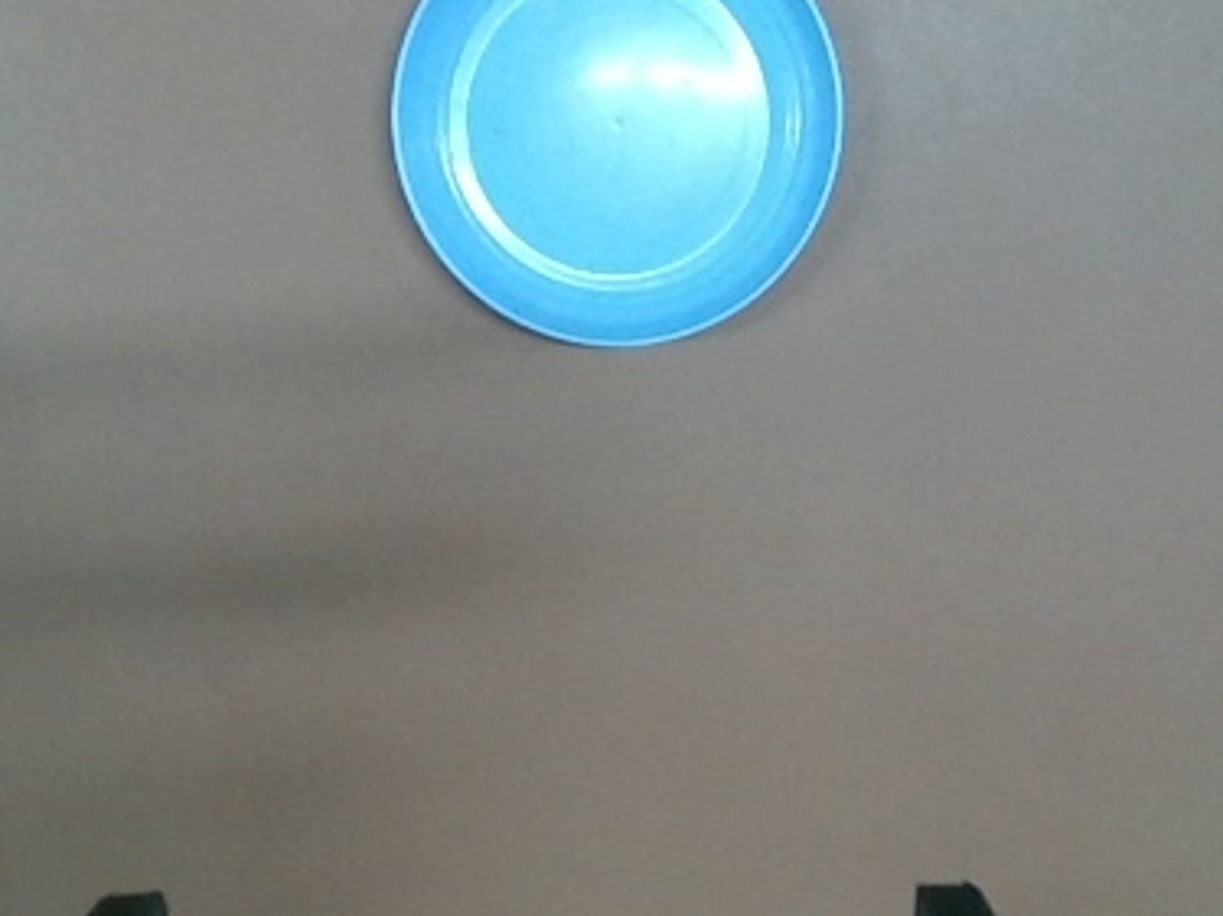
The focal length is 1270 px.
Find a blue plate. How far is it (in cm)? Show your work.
Position in the image: (614, 76)
Endpoints: (392, 114), (839, 114)
Span in the image = 839 - 392 = 447 px
Physical span ≈ 19.8 cm
Distance = focal length · physical span / span in the image = 1270 · 19.8 / 447 = 56.3 cm
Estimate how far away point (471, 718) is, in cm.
63.2
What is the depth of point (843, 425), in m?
0.604
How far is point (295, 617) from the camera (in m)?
0.621
